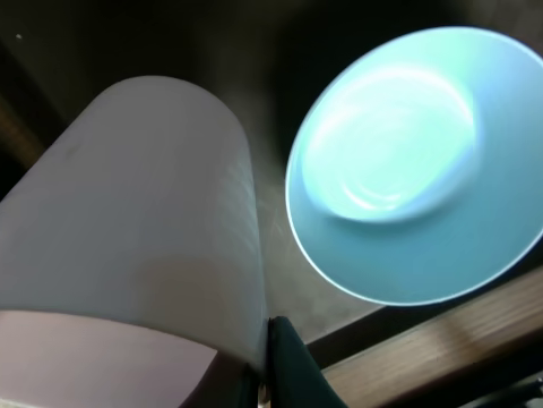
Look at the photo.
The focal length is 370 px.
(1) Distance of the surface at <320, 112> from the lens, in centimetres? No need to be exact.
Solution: 18cm.
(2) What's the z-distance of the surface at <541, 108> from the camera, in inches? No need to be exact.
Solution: 6in or so.
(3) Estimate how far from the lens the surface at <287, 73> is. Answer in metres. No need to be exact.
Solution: About 0.18m.
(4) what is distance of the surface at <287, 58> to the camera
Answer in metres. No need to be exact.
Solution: I'd estimate 0.18m.
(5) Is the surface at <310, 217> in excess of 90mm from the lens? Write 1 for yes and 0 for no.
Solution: 1
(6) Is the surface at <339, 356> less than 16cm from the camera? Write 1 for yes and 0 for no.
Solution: 0
